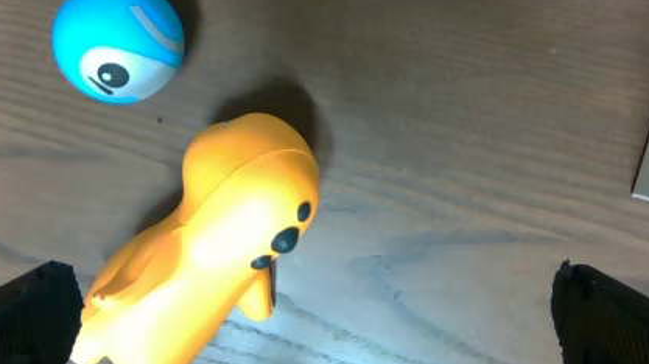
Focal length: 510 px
If the image is revealed gradually from the bottom up, which of the yellow duck-like toy @ 190,269 or the blue ball toy @ 117,41 appears first?
Answer: The yellow duck-like toy.
Should someone behind the camera, looking the same way, grab the yellow duck-like toy @ 190,269 with their left or right hand if they want to reach across their body?
Answer: Right.
